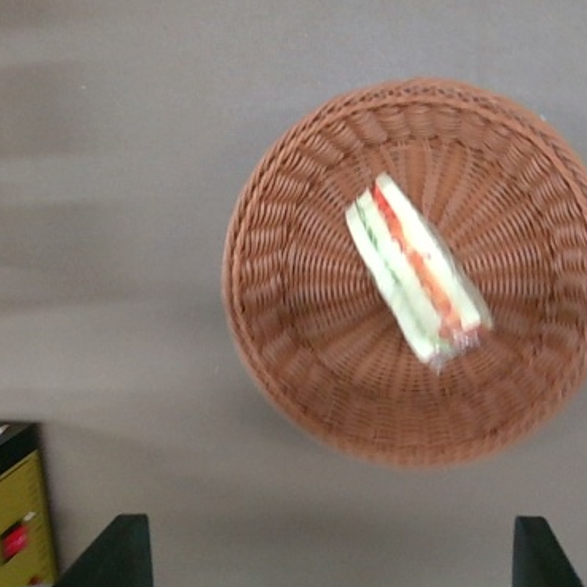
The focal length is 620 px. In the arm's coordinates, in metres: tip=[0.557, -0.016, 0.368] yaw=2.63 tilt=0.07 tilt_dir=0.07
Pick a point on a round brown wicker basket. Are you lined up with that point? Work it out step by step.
Round brown wicker basket: pixel (479, 163)
Going straight down, the gripper lands at: (392, 300)
Error right in the picture ≈ 0.069 m
Error up in the picture ≈ 0.111 m
Picture right, in the arm's axes = (cos(yaw), sin(yaw)) = (cos(2.63), sin(2.63)) = (-0.872, 0.490)
Picture up, in the arm's axes = (-sin(yaw), cos(yaw)) = (-0.490, -0.872)
Move = error right × picture right + error up × picture up = 0.069 × (-0.872, 0.490) + 0.111 × (-0.490, -0.872) = (-0.115, -0.063) m
Target = tip + move = (0.557, -0.016) + (-0.115, -0.063) = (0.442, -0.079) m
Distance to move = √((-0.115)² + (-0.063)²) = 0.131 m
Lined up (within 0.02 m)? 0.131 ≥ 0.02, so no
